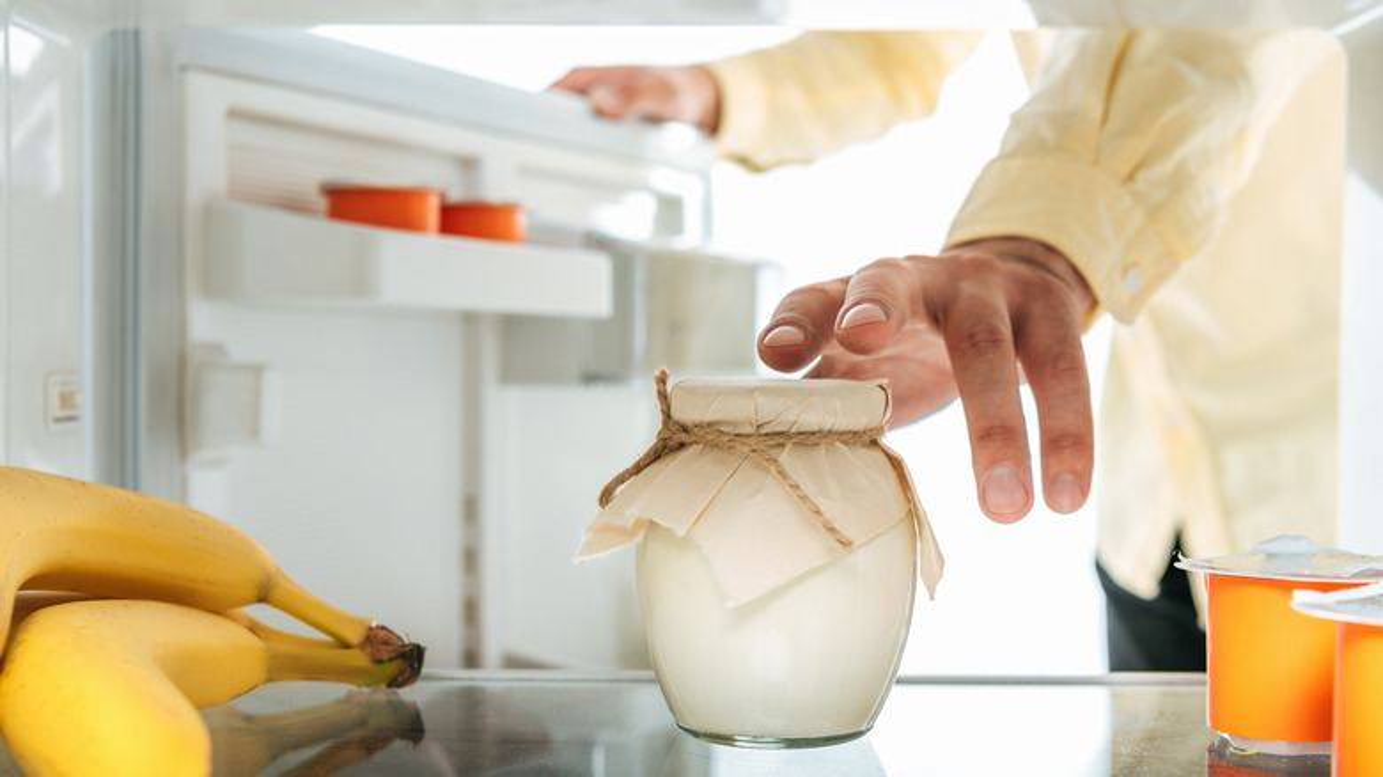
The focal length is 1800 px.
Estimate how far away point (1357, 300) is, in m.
0.753
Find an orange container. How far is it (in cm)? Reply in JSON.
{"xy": [1270, 660], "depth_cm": 57.6}
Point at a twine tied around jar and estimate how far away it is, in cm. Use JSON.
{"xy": [742, 444], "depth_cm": 58.0}
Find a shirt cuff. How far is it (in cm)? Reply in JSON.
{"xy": [1073, 226], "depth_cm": 74.9}
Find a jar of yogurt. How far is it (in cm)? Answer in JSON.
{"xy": [773, 556], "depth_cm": 56.0}
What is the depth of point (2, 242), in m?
0.682
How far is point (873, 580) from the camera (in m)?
0.574
